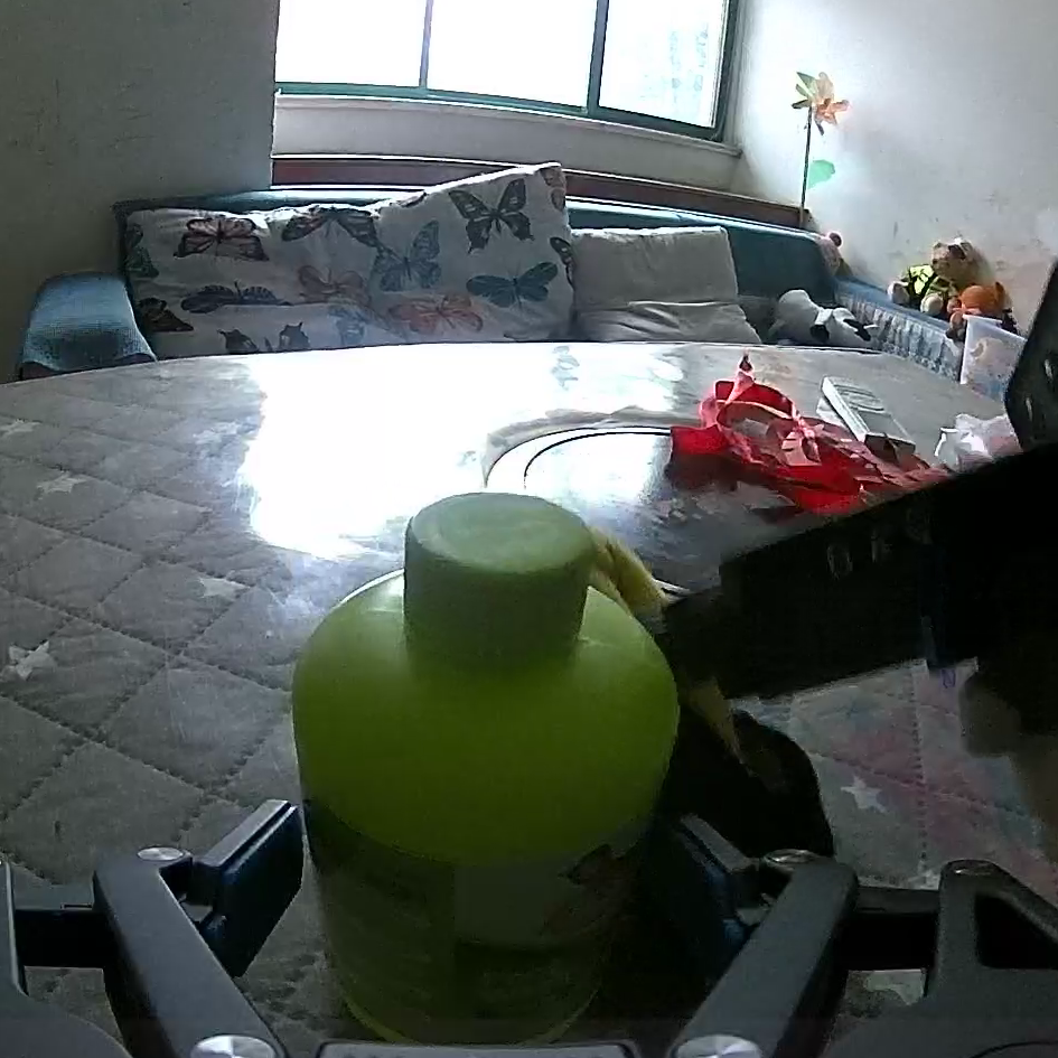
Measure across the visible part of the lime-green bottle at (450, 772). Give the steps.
Actual size ≈ 5.6 cm
Opposite edges: (304, 790), (671, 747)
Apparent size = sqrt((671 - 304)^2 + (790 - 747)^2) = 370 px
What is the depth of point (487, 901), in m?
0.117
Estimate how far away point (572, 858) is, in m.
0.115
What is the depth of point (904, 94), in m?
2.091
